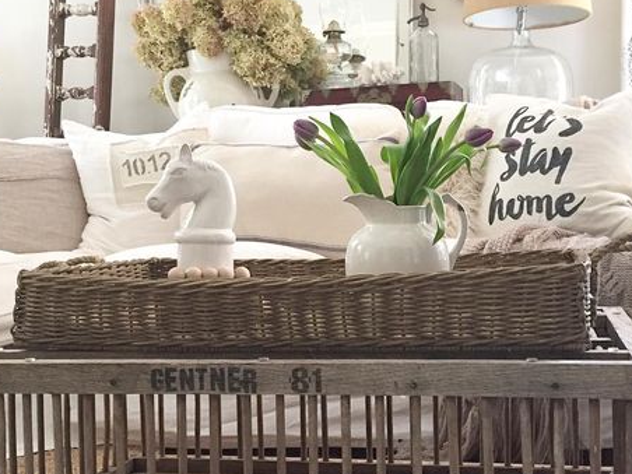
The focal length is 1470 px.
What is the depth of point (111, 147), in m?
3.367
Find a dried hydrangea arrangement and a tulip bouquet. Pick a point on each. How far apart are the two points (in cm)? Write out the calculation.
Dried hydrangea arrangement: at (234, 34), depth ≈ 361.6 cm
Tulip bouquet: at (403, 158), depth ≈ 200.2 cm
Offset in the image plane ≈ 53.8 cm
Depth offset = 361.6 − 200.2 = 161.4 cm
Total distance = √(offset in the image plane² + depth offset²) = √(53.8² + 161.4²) = 170.1 cm
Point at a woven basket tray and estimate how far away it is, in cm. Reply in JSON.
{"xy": [311, 308], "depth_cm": 188.6}
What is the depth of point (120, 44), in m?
4.300
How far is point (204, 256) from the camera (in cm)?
207.5
